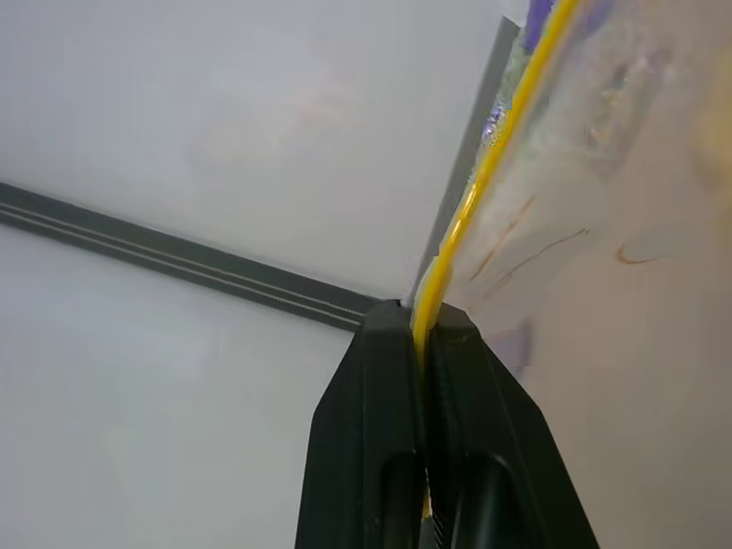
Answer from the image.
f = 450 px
(1) Depth-wise, which is further back, point (x=80, y=229) or point (x=439, y=328)?
Solution: Point (x=80, y=229)
(2) Report the depth value at point (x=408, y=397). Use m.
Solution: 0.065 m
(3) How far away from the viewer does point (x=466, y=398) sit, in m?
Solution: 0.065 m
